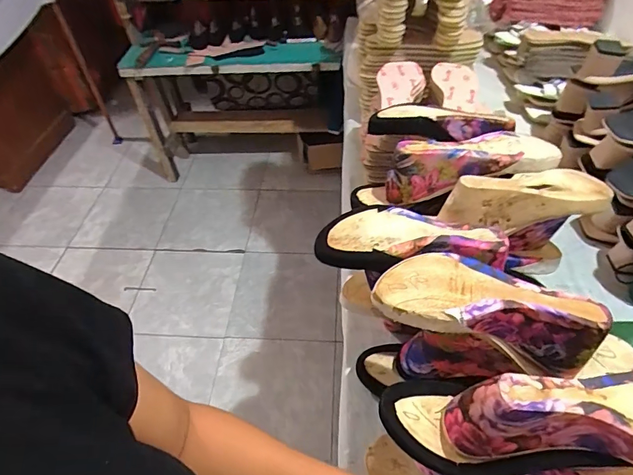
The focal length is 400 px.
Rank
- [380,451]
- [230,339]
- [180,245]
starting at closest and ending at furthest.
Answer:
[380,451], [230,339], [180,245]

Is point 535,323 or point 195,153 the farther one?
point 195,153

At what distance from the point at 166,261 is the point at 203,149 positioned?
2.603ft

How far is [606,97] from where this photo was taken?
82.3cm

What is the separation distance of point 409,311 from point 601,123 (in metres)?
0.66

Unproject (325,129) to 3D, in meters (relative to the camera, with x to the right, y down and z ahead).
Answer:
(0.041, -0.506, 1.889)

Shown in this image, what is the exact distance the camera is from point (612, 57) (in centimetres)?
76.1

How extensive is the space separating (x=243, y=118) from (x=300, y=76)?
0.37 m

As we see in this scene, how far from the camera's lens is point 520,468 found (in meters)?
0.37

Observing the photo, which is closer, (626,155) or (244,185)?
(626,155)

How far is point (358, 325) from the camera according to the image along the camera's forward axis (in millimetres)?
627

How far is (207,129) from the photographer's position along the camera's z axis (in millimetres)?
2147

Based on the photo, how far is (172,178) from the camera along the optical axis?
218.7cm

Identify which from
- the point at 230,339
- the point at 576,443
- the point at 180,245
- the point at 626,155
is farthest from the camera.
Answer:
the point at 180,245

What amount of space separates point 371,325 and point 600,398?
0.33m

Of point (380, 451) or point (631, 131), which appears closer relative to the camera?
point (380, 451)

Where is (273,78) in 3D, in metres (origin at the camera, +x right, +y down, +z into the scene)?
(-0.232, -0.862, 2.184)

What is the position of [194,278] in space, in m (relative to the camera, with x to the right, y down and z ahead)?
(-0.512, 0.173, 1.690)

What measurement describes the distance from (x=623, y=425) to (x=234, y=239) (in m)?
1.64

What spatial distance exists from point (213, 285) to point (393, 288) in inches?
53.95

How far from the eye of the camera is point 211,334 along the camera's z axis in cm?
151.0

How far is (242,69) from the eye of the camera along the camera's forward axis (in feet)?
5.49

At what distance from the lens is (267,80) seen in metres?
2.17
